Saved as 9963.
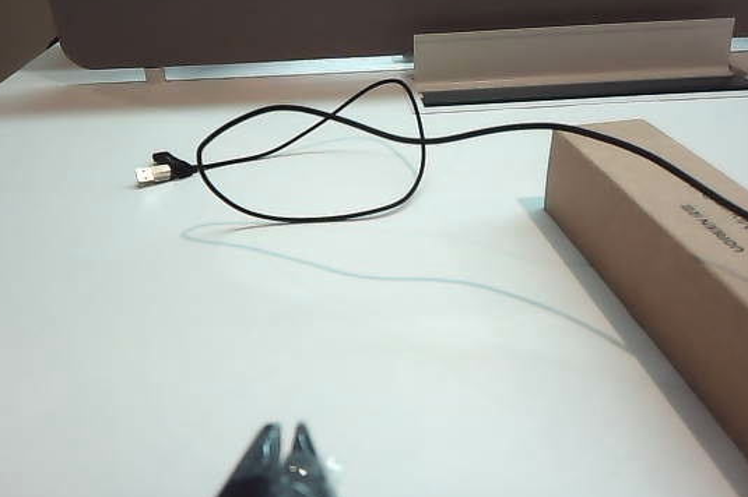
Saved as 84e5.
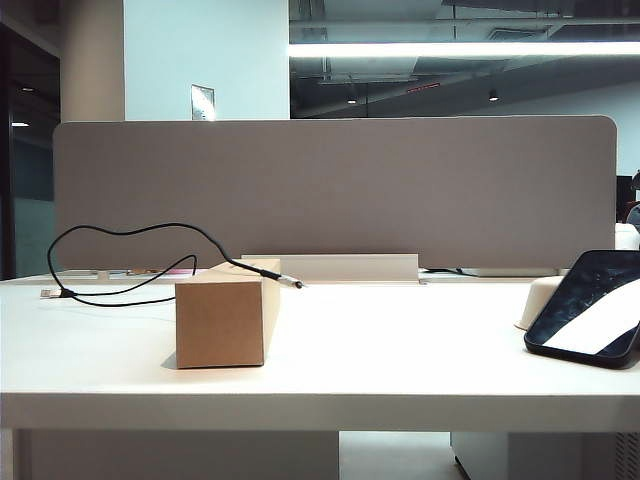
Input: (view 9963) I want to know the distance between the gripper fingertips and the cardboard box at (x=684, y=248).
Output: 27.3 cm.
